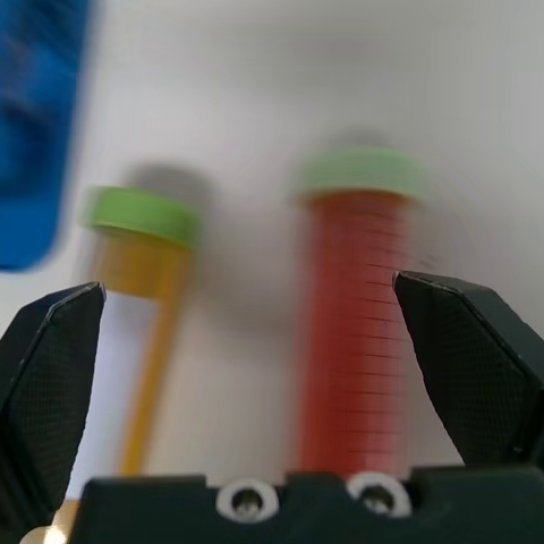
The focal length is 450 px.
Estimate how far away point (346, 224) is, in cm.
12.5
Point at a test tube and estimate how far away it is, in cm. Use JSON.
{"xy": [360, 192], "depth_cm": 12.3}
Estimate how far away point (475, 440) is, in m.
0.073
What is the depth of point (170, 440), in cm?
13.7
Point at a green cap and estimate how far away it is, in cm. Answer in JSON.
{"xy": [134, 210], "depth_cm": 12.2}
